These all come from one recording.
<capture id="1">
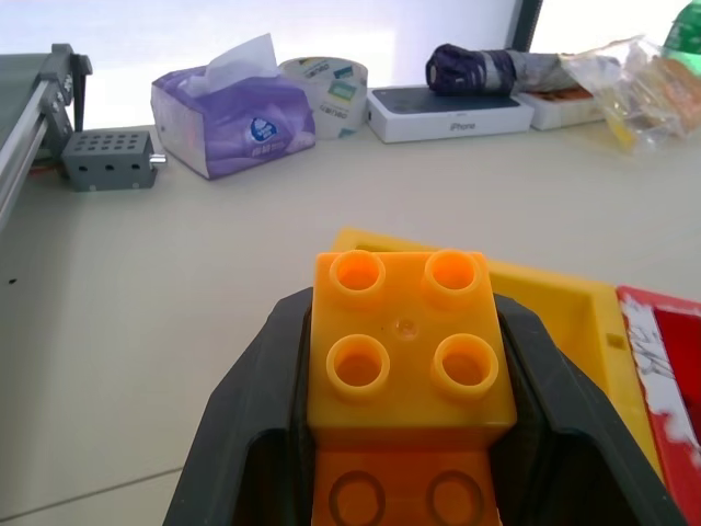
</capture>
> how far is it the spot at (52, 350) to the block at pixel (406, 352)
Straight line: 23.6 cm.
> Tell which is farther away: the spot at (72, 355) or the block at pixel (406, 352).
The spot at (72, 355) is deeper.
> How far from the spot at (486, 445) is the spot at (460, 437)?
It's about 0.5 cm.
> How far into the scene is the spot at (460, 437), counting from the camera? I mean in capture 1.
6.7 cm or so.
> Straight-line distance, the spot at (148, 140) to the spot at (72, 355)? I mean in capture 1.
I'd say 20.7 cm.
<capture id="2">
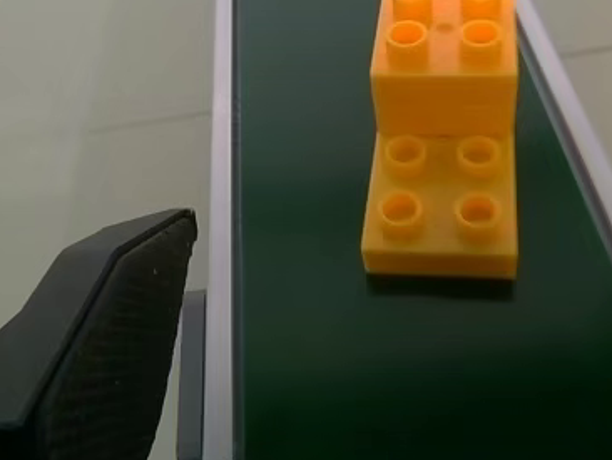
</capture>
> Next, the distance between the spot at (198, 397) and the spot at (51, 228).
Roughly 15.8 cm in a straight line.
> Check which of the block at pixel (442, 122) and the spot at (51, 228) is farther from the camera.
The spot at (51, 228) sits farther back.
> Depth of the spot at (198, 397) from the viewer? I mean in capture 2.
Approximately 12.6 cm.
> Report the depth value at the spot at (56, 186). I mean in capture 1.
It's about 36.3 cm away.
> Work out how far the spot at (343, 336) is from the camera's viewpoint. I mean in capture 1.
I'd estimate 7.3 cm.
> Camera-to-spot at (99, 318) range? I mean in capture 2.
7.0 cm from the camera.
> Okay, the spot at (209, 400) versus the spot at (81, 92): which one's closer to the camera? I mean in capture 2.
The spot at (209, 400) is closest.
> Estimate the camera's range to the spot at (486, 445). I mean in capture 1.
Roughly 6.9 cm.
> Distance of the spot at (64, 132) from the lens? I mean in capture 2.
About 28.9 cm.
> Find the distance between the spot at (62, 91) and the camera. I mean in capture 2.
That's 30.6 cm.
